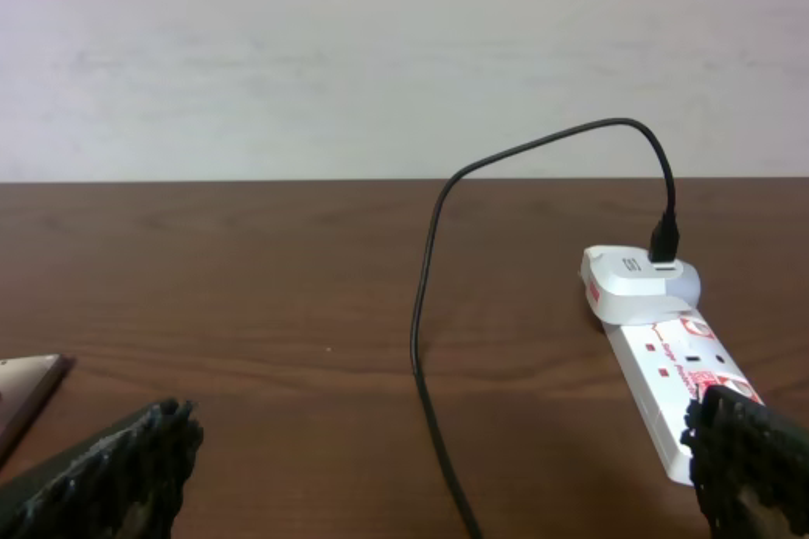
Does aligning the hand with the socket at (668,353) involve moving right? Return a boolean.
True
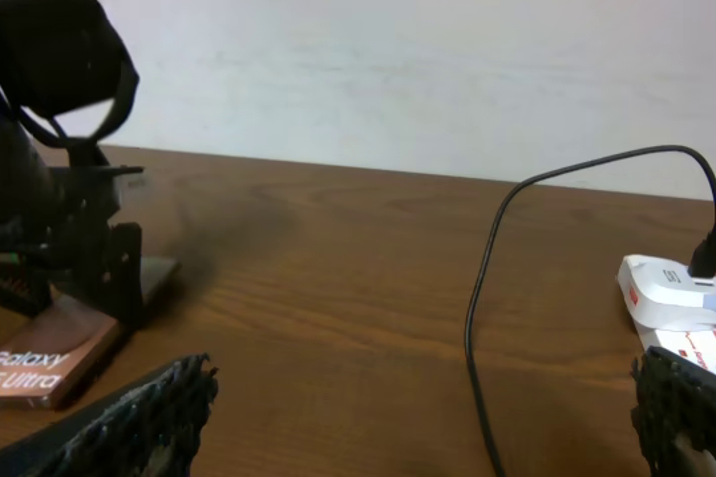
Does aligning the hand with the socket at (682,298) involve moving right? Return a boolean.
True
